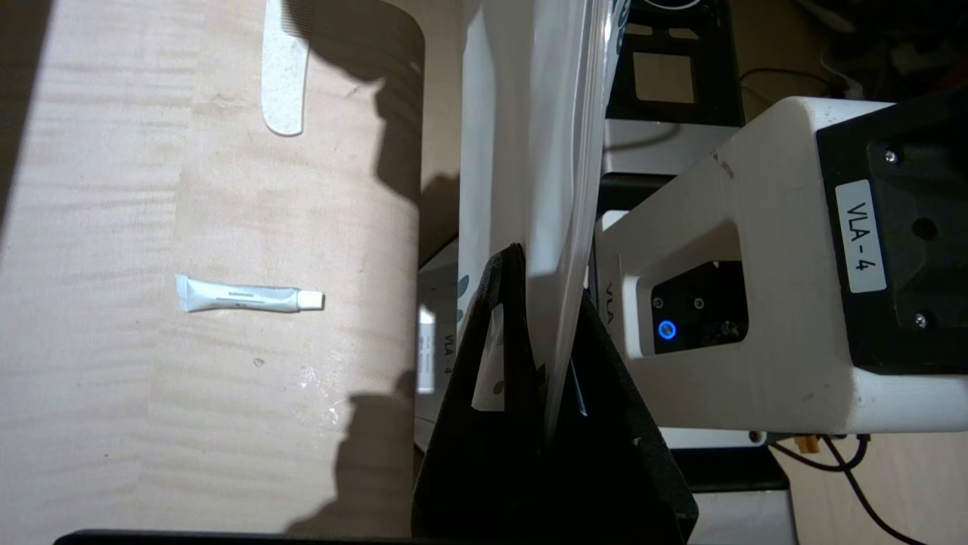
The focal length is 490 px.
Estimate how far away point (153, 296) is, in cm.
25.2
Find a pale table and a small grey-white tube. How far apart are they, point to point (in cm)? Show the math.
Pale table: at (151, 379), depth ≈ 24.4 cm
Small grey-white tube: at (250, 296), depth ≈ 25.6 cm
Difference in the image plane ≈ 6.1 cm
Depth difference = 25.6 - 24.4 = 1.2 cm
Distance = √(difference in the image plane² + depth difference²) = √(6.1² + 1.2²) = 6.2 cm
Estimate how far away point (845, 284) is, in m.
0.174
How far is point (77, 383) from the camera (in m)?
0.237
